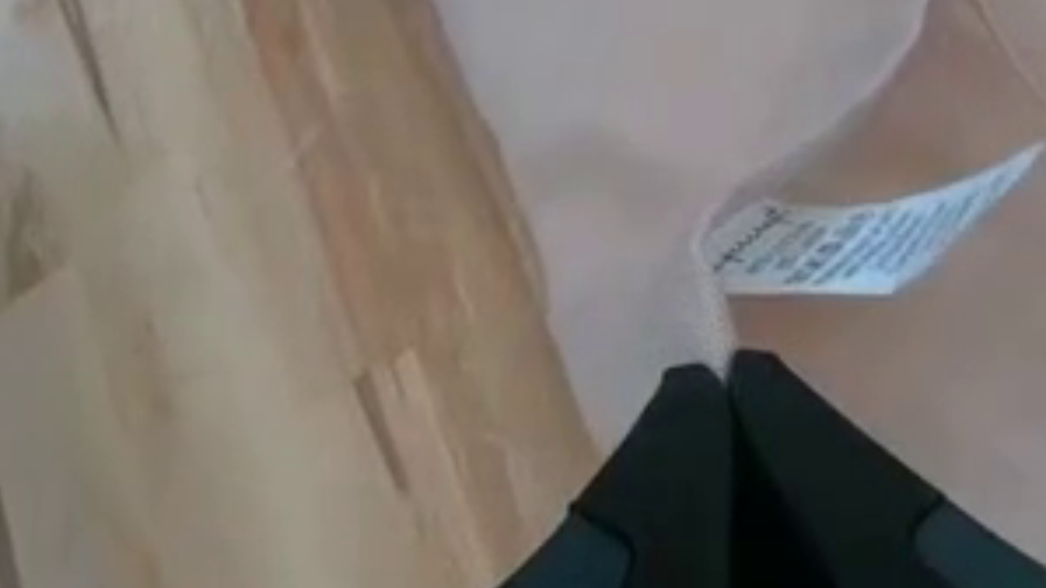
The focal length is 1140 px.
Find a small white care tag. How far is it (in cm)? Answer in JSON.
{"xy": [788, 250], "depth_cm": 19.7}
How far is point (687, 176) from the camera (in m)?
0.222
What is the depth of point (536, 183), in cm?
23.8
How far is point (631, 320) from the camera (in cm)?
22.4
